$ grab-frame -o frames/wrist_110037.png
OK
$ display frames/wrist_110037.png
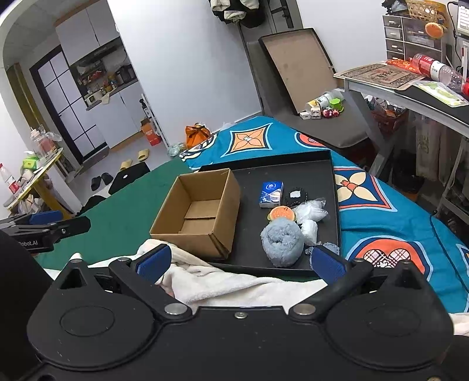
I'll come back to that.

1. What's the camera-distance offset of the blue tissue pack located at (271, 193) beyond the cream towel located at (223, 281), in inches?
About 6.1 inches
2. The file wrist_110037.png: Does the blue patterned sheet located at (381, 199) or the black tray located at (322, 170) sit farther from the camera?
The black tray
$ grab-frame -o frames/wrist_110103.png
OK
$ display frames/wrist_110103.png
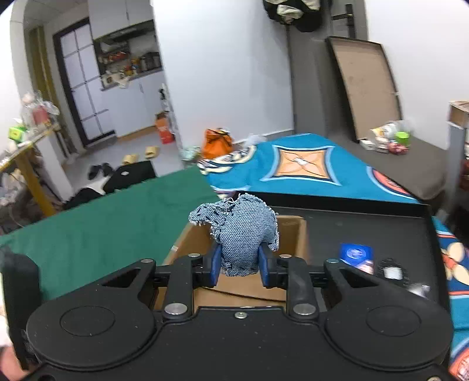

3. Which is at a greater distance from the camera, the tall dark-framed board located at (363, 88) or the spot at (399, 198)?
The tall dark-framed board located at (363, 88)
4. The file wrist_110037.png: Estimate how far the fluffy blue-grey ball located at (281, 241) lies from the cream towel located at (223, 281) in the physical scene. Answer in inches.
About 4.8 inches
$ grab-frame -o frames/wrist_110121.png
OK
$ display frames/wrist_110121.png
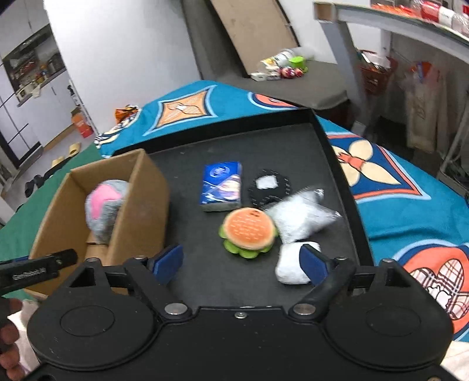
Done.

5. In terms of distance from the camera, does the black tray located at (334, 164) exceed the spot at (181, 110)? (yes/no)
No
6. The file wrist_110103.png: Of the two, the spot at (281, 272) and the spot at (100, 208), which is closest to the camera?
The spot at (281, 272)
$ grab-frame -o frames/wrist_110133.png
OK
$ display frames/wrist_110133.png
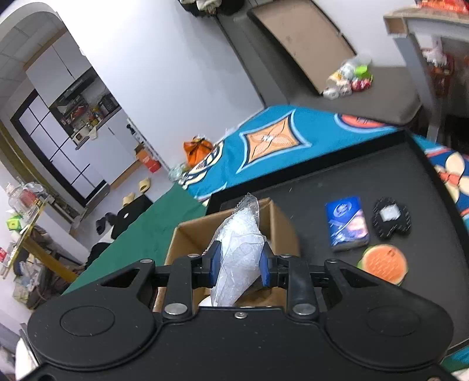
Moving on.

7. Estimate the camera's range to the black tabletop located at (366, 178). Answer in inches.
About 12.0 inches
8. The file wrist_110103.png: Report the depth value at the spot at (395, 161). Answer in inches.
About 21.5 inches
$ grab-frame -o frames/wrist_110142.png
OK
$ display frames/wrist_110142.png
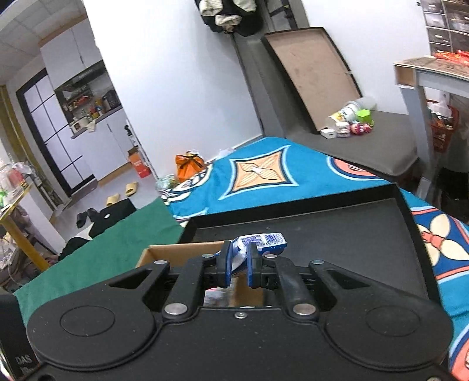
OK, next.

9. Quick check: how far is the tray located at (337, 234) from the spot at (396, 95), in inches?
About 26.7 inches
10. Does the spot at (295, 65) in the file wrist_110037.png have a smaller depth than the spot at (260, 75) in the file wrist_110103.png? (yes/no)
Yes
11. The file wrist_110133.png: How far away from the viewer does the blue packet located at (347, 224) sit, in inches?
About 10.1 inches
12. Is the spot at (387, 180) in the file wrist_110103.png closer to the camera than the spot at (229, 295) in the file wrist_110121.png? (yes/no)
No
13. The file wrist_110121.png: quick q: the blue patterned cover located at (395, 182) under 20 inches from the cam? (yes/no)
Yes
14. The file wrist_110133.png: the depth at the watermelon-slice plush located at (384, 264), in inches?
About 7.5 inches
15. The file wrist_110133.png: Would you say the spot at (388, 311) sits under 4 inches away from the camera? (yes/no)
Yes
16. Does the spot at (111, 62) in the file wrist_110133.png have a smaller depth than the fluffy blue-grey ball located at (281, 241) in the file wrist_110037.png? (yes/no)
No
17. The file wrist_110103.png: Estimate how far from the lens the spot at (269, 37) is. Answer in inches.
About 48.4 inches
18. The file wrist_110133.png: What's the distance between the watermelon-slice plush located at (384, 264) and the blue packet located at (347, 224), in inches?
About 3.1 inches
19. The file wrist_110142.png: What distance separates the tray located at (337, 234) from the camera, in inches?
About 12.2 inches
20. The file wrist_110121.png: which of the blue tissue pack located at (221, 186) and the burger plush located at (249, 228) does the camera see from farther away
The blue tissue pack
